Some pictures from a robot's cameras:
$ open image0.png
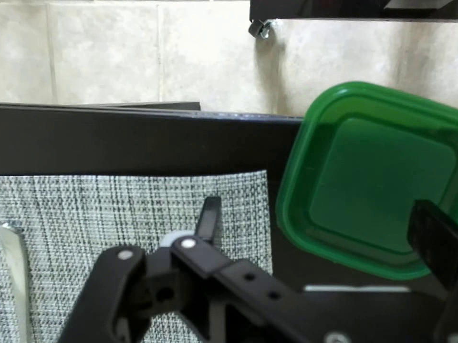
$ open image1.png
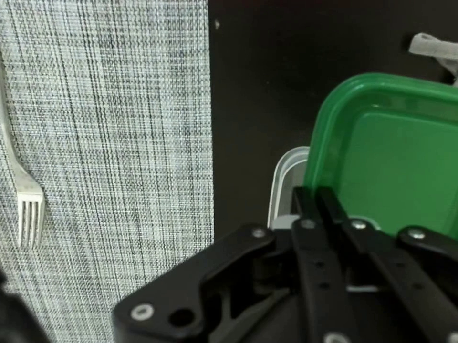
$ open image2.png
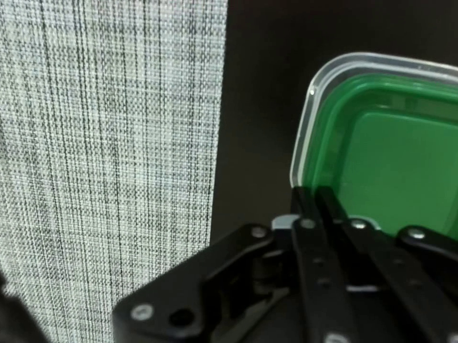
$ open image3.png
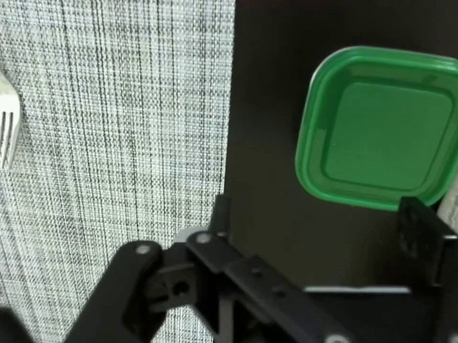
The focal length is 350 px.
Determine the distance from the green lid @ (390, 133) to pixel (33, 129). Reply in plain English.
As the crow flies, the green lid @ (390, 133) to pixel (33, 129) is 23.5 cm.
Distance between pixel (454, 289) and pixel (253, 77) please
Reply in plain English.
In the real scene, pixel (454, 289) and pixel (253, 77) are separated by 16.5 cm, point to point.
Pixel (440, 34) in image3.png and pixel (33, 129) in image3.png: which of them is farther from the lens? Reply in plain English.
Measured from the camera, the farther of pixel (440, 34) in image3.png and pixel (33, 129) in image3.png is pixel (33, 129) in image3.png.
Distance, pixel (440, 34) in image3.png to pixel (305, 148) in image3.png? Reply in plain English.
The vector from pixel (440, 34) in image3.png to pixel (305, 148) in image3.png has a length of 10.0 cm.
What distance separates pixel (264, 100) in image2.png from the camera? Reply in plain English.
Judging by eye, pixel (264, 100) in image2.png is 20.7 cm from the camera.
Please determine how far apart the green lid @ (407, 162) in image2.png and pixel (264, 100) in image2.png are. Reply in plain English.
The real-world distance between the green lid @ (407, 162) in image2.png and pixel (264, 100) in image2.png is approximately 8.7 cm.
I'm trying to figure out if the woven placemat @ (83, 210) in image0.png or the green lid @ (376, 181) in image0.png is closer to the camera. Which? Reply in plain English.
Between the green lid @ (376, 181) in image0.png and the woven placemat @ (83, 210) in image0.png, the nearer to the camera turns out to be the green lid.
